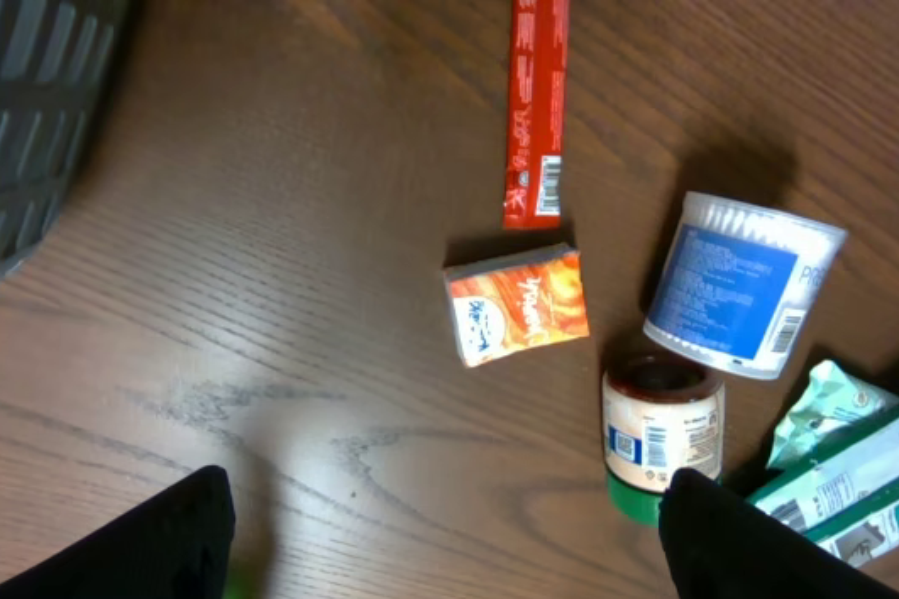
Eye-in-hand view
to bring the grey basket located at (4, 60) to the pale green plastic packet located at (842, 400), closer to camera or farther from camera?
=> farther
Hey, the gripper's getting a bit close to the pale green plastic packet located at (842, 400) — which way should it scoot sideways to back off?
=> left
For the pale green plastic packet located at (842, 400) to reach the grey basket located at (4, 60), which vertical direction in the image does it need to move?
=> up
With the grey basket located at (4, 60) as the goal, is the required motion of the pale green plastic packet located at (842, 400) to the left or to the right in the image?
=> left
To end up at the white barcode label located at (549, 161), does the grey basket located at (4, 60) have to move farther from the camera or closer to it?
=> farther
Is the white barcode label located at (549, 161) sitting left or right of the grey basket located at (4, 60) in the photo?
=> right
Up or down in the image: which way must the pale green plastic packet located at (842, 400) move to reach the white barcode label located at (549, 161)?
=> up
